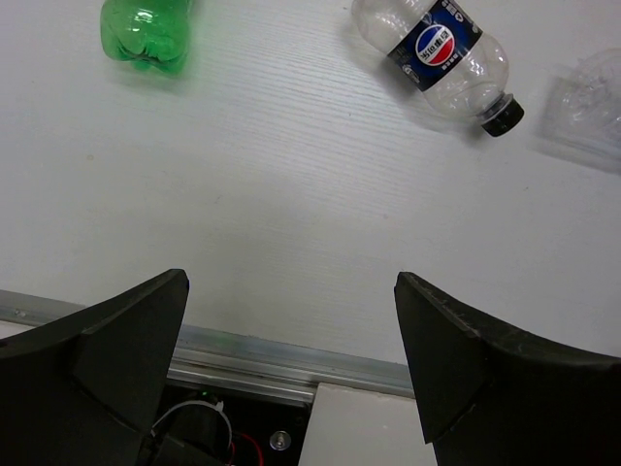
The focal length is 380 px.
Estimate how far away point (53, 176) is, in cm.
31.7
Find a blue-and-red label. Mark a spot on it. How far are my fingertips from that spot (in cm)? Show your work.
Where the fingertips would meet: at (289, 279), depth ≈ 14.9 cm
Blue-and-red label: at (444, 36), depth ≈ 26.6 cm
Ahead = object depth - fingertip depth = 26.6 - 14.9 = 11.7 cm
Right of the fingertips ≈ 10.5 cm
Down from the fingertips ≈ -15.8 cm
Distance = √(ahead² + right² + down²) = √(11.7² + 10.5² + (-15.8)²) = 22.3 cm
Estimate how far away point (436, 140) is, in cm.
33.2
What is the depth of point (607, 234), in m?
0.354
